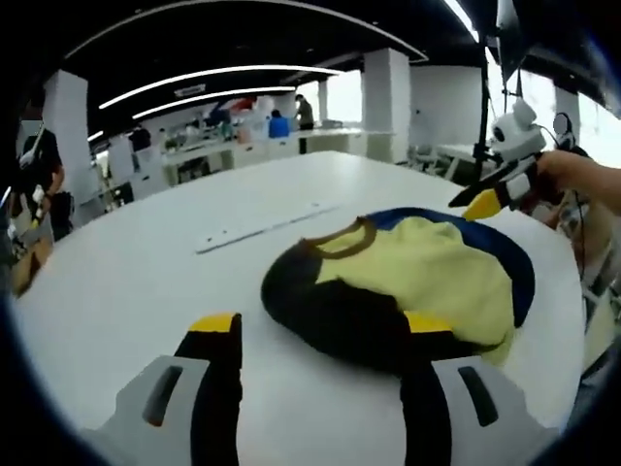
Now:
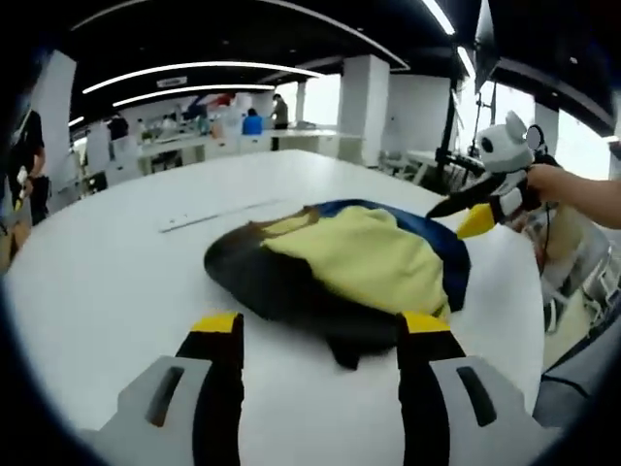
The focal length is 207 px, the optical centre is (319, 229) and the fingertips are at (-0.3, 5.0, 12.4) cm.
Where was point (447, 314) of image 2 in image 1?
[513, 335]
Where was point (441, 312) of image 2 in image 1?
[508, 333]
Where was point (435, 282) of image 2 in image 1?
[508, 305]
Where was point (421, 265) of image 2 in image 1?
[497, 288]
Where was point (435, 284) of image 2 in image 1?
[508, 308]
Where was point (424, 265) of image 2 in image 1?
[499, 288]
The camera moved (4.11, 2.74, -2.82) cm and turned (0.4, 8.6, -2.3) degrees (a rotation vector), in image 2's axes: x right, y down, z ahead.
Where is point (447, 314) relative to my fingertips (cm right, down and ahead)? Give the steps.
In image 1: (513, 335)
Lens distortion: too large to triangulate
Depth ≈ 18.7 cm
Right of the camera ≈ 14.6 cm
Down from the camera ≈ 9.6 cm
From the fingertips = (right, down, depth) - fingertips = (14.6, 9.6, 18.7) - (-0.3, 5.0, 12.4) = (14.9, 4.6, 6.3) cm
Would the fingertips close on that exact spot? no
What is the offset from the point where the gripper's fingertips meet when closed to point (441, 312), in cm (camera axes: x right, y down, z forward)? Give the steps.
In image 1: (508, 333)
Lens distortion: too large to triangulate
Depth ≈ 17.8 cm
Right of the camera ≈ 13.0 cm
Down from the camera ≈ 8.8 cm
From the fingertips = (right, down, depth) - fingertips = (13.0, 8.8, 17.8) - (-0.3, 5.0, 12.4) = (13.3, 3.8, 5.4) cm
Would the fingertips close on that exact spot? no
